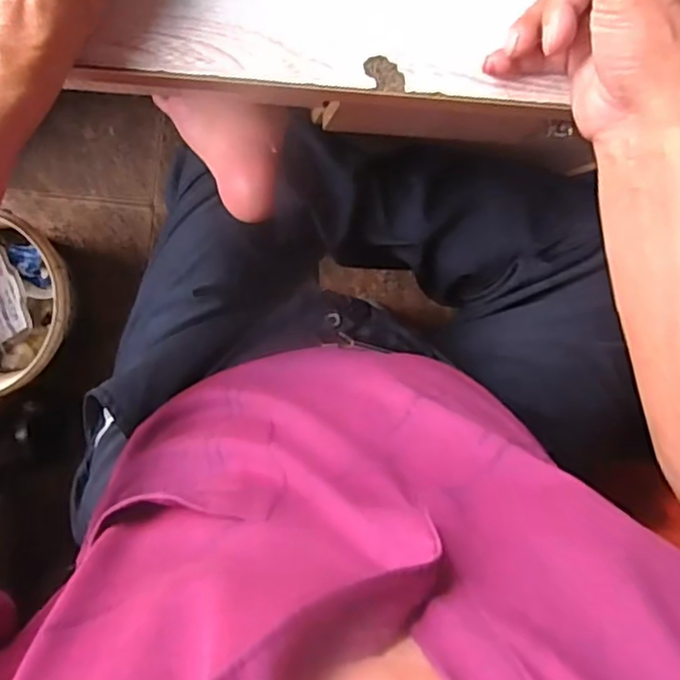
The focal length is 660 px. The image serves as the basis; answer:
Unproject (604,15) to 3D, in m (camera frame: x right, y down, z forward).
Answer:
(0.125, -0.160, 0.332)

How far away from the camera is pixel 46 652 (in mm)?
229

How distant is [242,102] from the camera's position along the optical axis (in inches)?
20.98

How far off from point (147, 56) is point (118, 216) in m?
0.769

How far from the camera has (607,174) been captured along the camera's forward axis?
0.372 m

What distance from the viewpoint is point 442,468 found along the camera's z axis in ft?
1.106

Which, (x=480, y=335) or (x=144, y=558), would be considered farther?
(x=480, y=335)

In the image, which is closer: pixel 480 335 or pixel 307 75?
pixel 307 75

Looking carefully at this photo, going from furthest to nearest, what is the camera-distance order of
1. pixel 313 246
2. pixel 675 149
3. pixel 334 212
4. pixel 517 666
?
pixel 313 246 → pixel 334 212 → pixel 675 149 → pixel 517 666

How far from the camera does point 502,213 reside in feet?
1.967

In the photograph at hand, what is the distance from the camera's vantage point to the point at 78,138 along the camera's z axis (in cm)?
104.9

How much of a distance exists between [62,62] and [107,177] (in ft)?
2.608

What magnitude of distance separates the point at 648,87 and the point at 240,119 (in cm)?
31.3

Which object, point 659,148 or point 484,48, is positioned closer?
point 659,148

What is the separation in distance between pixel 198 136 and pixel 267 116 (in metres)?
0.072

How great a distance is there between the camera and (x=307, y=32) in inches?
14.87

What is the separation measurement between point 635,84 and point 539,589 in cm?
23.4

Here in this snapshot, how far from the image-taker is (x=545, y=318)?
60.7 cm

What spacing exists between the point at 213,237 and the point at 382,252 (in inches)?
5.86

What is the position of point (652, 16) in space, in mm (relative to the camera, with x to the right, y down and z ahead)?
(141, -153, 321)

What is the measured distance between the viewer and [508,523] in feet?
0.992

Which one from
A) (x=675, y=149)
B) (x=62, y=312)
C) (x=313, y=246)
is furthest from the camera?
(x=62, y=312)

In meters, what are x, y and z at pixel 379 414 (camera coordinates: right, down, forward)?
(0.018, 0.038, 0.385)
